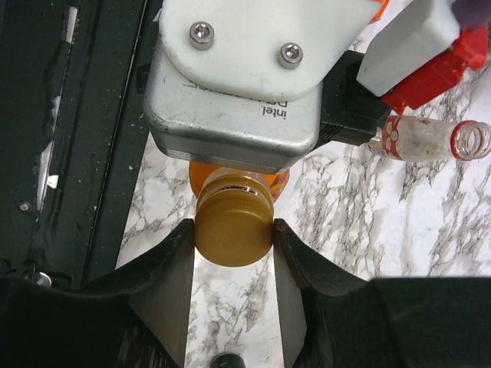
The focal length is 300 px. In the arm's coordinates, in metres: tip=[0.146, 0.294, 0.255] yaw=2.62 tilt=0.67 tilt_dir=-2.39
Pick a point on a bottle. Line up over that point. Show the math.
Bottle: at (408, 138)
Where the gripper would land: (235, 225)
Offset right in the image ≈ 0.232 m
Offset up in the image ≈ 0.024 m
Image right, in the arm's axes = (cos(yaw), sin(yaw)) = (cos(2.62), sin(2.62)) = (-0.867, 0.498)
Image up, in the arm's axes = (-sin(yaw), cos(yaw)) = (-0.498, -0.867)
Move = offset right × image right + offset up × image up = 0.232 × (-0.867, 0.498) + 0.024 × (-0.498, -0.867) = (-0.213, 0.095) m
New position = tip + move = (0.146, 0.294) + (-0.213, 0.095) = (-0.067, 0.389) m
Length of the move = √((-0.213)² + 0.095²) = 0.233 m
Lined up before the move (within 0.02 m)? 0.233 ≥ 0.02, so no
